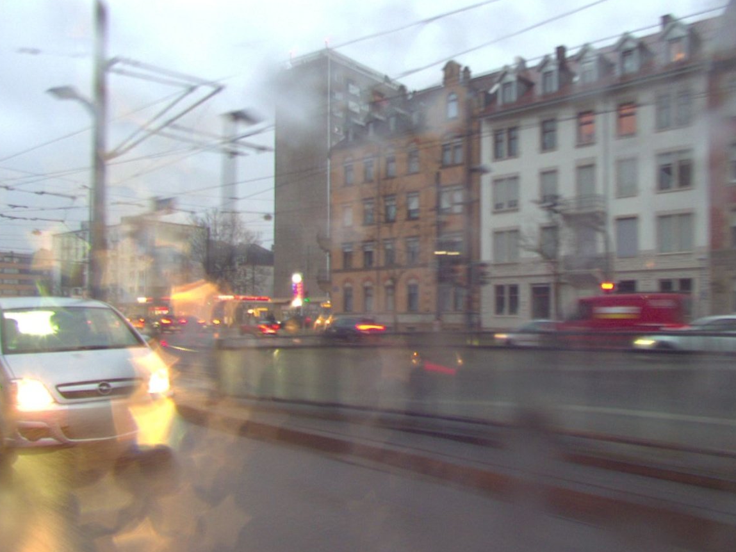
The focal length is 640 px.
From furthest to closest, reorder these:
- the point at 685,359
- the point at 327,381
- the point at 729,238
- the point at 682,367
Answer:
the point at 729,238 > the point at 685,359 > the point at 682,367 > the point at 327,381

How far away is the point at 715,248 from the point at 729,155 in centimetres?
492

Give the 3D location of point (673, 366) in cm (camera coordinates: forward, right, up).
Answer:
(1498, 747, -214)

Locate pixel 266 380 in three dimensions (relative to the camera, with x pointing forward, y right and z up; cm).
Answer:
(880, -136, -138)

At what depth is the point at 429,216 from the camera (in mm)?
47185

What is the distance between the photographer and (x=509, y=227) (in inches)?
1675

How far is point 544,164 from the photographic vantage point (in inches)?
1608

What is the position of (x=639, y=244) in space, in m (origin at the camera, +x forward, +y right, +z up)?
(36.21, 15.91, 1.83)

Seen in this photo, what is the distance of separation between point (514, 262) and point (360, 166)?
54.5ft

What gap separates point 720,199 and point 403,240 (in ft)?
74.6

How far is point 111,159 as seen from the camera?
1513 cm

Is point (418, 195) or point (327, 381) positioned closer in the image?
point (327, 381)

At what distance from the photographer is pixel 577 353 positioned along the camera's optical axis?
17.8 metres

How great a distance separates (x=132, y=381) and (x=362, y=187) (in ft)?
150

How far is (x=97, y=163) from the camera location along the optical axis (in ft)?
48.7

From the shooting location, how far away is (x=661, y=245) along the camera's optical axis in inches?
1395

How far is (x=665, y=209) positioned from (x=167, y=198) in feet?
102

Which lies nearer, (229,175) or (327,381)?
(327,381)

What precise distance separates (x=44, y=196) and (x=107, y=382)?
19.4 meters

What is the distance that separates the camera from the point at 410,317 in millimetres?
48079

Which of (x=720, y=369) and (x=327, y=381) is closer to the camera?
(x=327, y=381)

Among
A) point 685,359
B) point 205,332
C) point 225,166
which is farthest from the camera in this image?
point 205,332

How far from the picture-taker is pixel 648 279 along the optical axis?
35.7 metres
